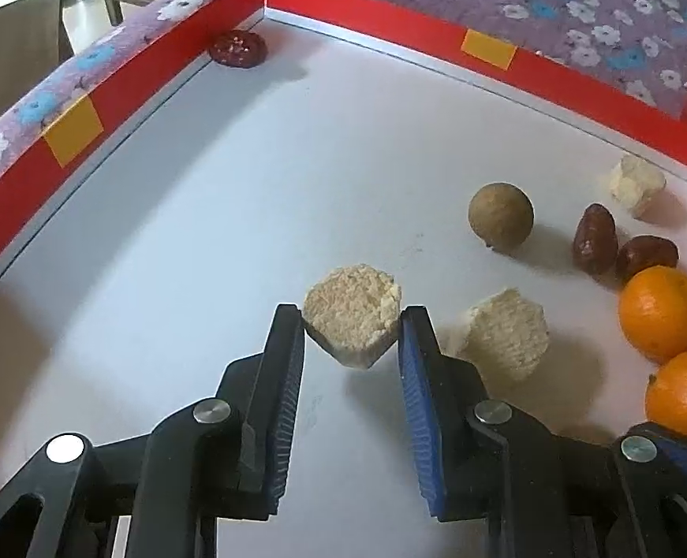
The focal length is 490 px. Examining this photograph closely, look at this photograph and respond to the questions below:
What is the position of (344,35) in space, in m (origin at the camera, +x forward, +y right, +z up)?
(0.218, 0.000, 0.119)

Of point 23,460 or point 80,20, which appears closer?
point 23,460

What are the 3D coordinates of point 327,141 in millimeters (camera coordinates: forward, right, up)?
(184, -6, 53)

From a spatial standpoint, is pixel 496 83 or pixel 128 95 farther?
pixel 496 83

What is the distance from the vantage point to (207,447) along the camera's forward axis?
74 mm

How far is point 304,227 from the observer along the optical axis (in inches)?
6.47

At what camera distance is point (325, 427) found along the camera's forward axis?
132 millimetres

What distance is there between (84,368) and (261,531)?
0.230 feet

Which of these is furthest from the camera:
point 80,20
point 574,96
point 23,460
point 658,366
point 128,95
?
point 80,20

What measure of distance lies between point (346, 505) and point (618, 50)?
303 millimetres

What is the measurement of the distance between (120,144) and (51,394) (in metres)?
0.10

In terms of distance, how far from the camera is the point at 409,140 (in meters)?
0.19

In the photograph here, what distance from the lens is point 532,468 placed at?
68mm

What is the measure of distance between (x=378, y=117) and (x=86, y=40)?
148.3cm

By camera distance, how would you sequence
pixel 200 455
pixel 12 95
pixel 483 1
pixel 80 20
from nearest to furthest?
1. pixel 200 455
2. pixel 483 1
3. pixel 12 95
4. pixel 80 20

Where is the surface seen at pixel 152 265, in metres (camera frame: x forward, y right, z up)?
(0.151, -0.062, 0.003)

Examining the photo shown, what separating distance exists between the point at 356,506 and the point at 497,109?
6.81 inches

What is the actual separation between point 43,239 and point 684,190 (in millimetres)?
277

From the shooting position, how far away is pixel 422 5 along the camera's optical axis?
252mm

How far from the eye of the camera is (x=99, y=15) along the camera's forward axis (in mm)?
1294

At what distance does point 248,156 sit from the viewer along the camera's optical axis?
17.7 cm

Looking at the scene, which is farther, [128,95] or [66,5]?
[66,5]

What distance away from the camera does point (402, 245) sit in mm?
164
